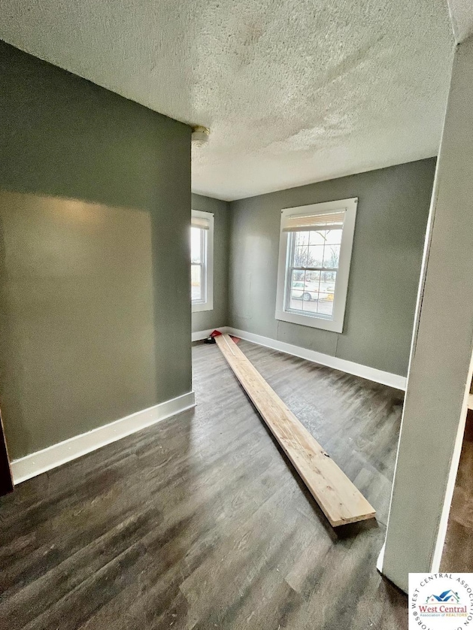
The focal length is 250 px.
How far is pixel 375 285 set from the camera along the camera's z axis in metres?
3.02

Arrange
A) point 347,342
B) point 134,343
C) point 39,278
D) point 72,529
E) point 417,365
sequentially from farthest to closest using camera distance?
point 347,342 > point 134,343 > point 39,278 > point 72,529 > point 417,365

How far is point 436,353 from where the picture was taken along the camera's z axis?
88cm

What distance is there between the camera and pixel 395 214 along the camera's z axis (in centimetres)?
281

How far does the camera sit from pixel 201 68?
1435 mm

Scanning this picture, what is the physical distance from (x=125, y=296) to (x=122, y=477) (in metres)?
1.24

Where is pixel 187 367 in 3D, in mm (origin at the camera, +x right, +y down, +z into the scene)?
(-466, 501, 2400)

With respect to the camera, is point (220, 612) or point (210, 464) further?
point (210, 464)

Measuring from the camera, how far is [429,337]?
89 cm

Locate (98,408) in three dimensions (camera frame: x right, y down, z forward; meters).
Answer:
(-1.04, 0.70, 1.88)

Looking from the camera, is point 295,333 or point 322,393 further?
point 295,333

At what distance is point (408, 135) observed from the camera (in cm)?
212

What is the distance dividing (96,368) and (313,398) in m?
2.09

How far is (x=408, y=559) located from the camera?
1020mm

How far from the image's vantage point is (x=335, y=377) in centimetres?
318

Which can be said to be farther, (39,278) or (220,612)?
(39,278)

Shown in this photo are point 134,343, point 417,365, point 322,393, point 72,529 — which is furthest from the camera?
point 322,393

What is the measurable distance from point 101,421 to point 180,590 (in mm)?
1213

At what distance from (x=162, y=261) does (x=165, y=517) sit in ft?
5.63

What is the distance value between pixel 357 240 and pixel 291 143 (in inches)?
56.1

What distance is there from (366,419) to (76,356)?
246 centimetres

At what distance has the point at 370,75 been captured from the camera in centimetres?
146

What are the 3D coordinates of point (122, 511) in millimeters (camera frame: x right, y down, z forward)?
(-636, 1104, 1401)
